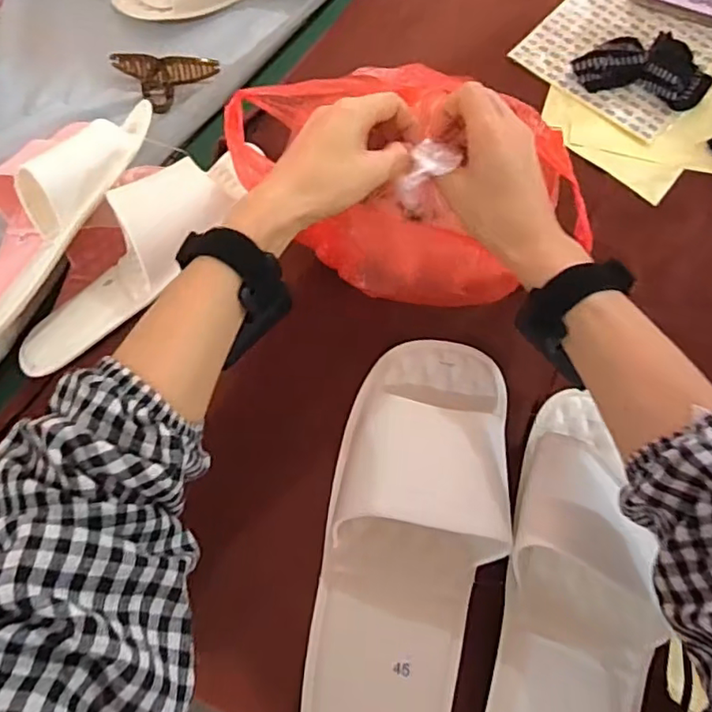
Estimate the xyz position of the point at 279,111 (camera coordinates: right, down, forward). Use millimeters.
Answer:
(-60, -196, 443)

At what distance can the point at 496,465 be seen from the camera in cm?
39.9

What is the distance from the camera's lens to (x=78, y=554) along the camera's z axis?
252 millimetres

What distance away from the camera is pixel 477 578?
414mm

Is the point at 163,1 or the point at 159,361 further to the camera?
the point at 163,1

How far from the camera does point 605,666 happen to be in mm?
398

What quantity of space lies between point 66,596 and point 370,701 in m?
0.22

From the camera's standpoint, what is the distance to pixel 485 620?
404mm

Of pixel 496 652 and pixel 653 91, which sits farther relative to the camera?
pixel 653 91

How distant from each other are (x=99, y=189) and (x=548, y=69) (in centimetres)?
45.2

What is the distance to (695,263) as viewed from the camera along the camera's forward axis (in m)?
0.50

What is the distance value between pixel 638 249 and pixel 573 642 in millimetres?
322

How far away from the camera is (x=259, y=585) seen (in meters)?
0.45

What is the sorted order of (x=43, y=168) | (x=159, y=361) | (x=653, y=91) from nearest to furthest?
(x=159, y=361) < (x=43, y=168) < (x=653, y=91)

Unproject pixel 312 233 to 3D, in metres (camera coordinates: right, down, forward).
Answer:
(-0.032, -0.094, 0.430)

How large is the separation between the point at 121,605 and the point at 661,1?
74.4cm

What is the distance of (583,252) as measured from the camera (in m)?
0.36

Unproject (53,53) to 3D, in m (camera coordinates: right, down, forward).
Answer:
(-0.354, -0.355, 0.646)

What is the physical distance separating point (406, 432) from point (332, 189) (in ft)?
0.56

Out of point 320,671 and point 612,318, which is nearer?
point 612,318

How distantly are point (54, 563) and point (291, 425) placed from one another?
24.7 centimetres

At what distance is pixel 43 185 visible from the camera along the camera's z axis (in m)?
0.46

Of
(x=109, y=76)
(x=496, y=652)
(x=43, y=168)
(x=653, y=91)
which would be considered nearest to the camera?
(x=496, y=652)
